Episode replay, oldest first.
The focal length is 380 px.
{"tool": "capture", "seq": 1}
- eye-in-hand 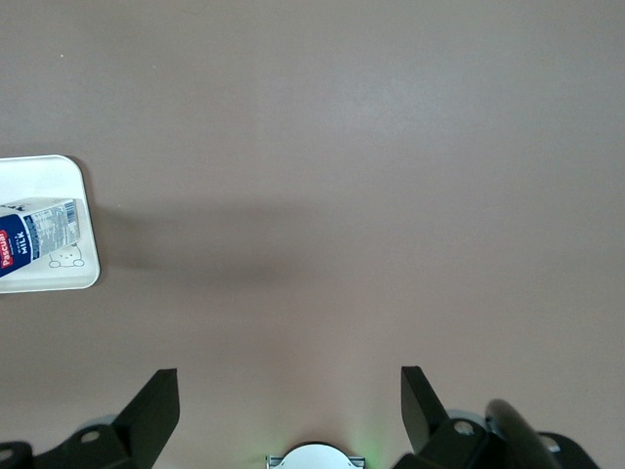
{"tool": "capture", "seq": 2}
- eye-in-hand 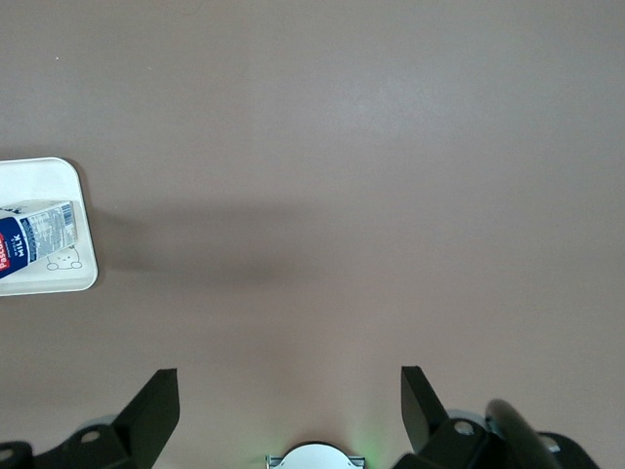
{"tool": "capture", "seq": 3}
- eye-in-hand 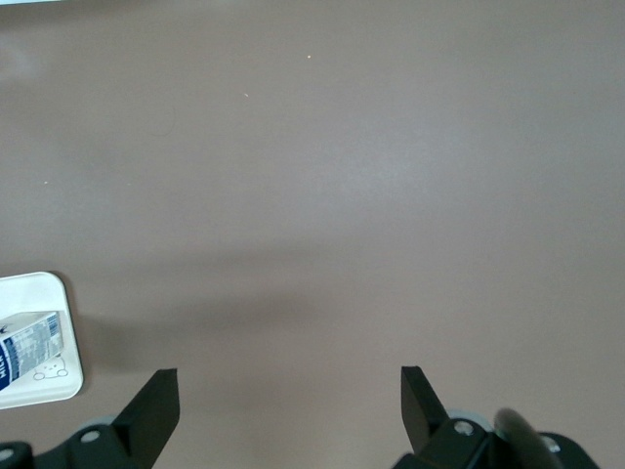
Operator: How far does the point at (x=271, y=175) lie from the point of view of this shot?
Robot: ~60.6 cm
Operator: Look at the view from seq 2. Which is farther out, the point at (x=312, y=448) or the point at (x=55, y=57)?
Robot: the point at (x=312, y=448)
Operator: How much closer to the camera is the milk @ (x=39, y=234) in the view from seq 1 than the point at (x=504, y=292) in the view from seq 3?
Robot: 9.3 cm
